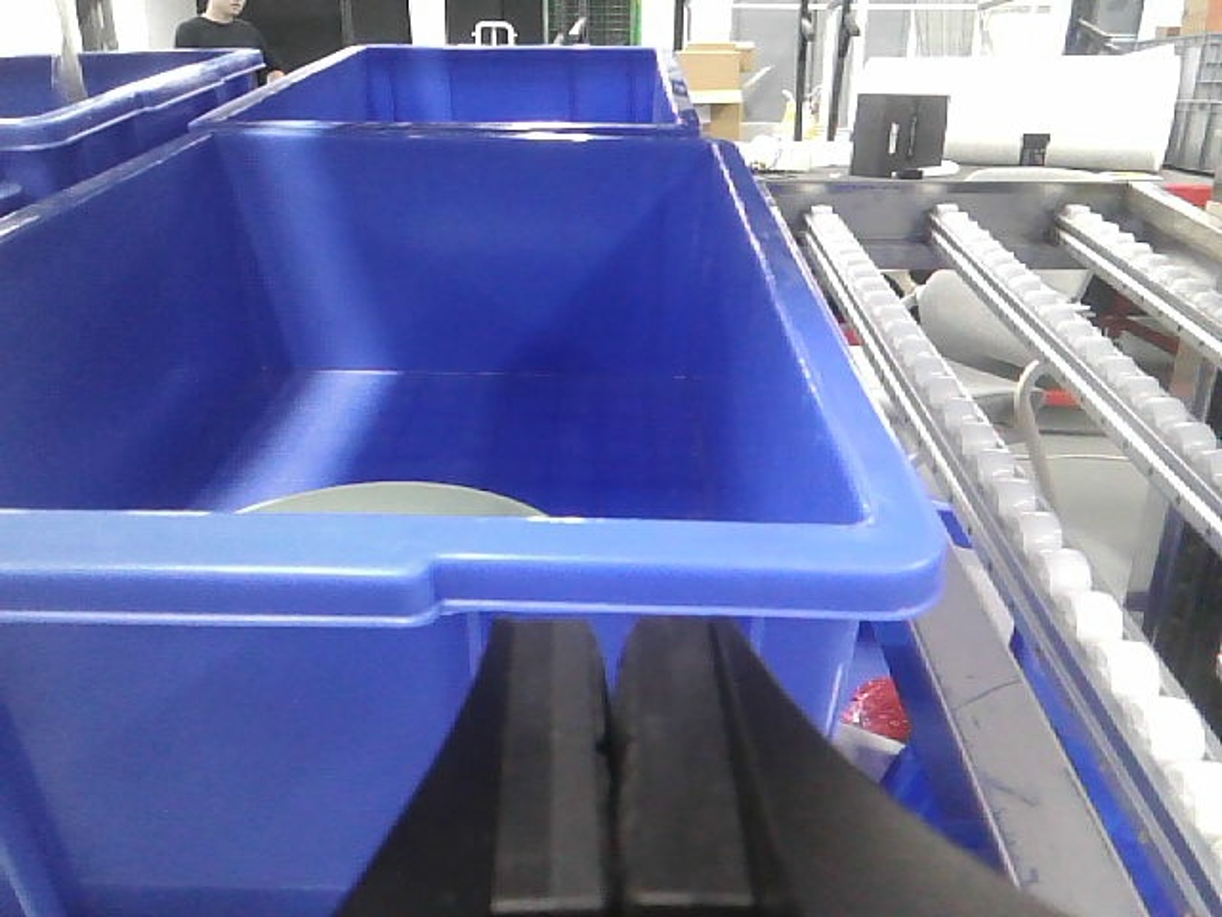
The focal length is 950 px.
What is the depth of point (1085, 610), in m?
0.47
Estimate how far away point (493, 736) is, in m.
0.09
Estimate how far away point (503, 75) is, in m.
1.02
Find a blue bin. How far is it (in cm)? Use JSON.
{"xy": [596, 90], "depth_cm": 102.5}
